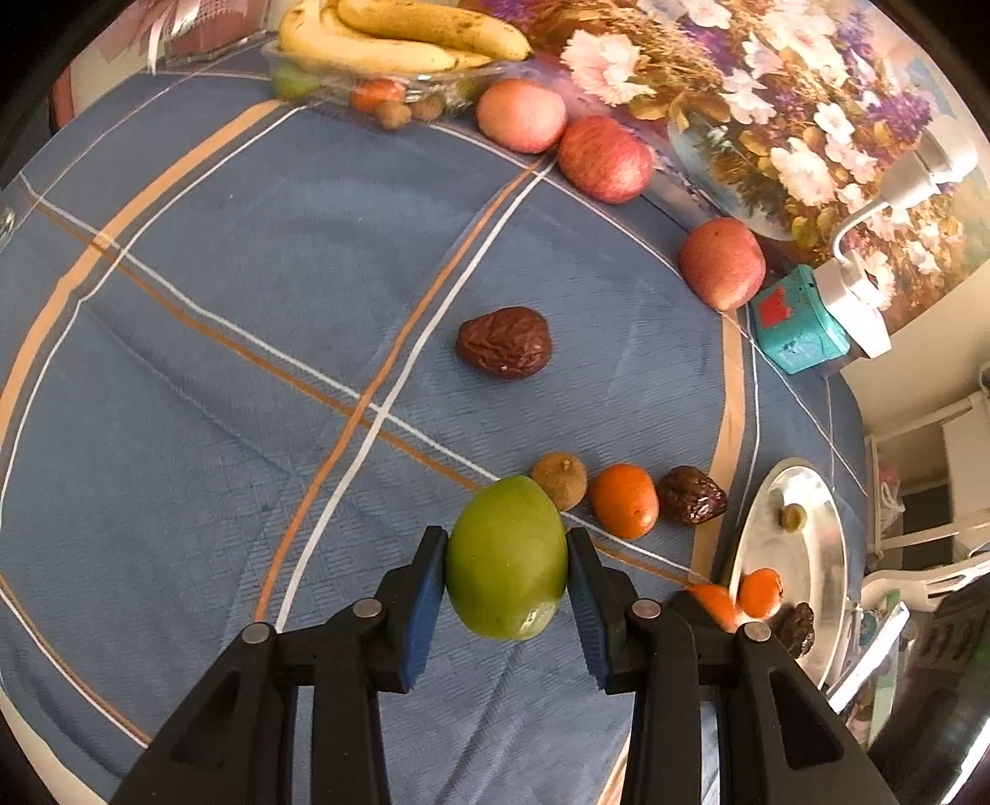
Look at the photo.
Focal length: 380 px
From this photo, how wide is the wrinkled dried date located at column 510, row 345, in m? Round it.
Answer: 0.04
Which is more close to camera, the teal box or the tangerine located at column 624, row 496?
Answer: tangerine
